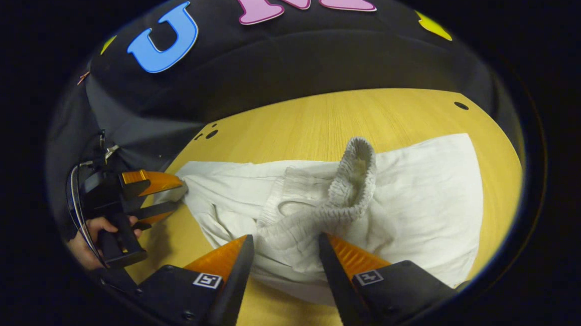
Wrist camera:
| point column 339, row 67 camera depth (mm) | 381 |
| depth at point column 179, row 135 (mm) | 649 |
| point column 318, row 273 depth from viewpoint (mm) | 122 |
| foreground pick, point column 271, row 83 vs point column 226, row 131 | point column 271, row 83 |
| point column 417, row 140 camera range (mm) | 232 |
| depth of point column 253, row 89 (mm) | 482 |
